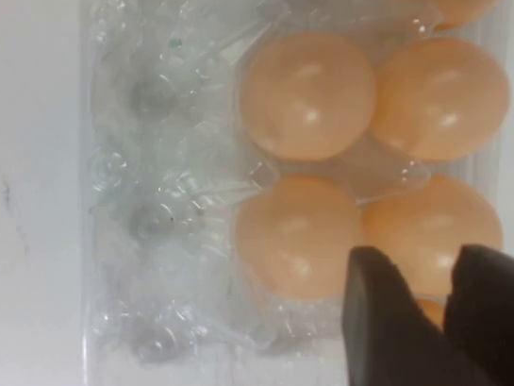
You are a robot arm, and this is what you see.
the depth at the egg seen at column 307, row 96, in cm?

19.3 centimeters

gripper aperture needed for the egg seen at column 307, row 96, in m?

0.048 meters

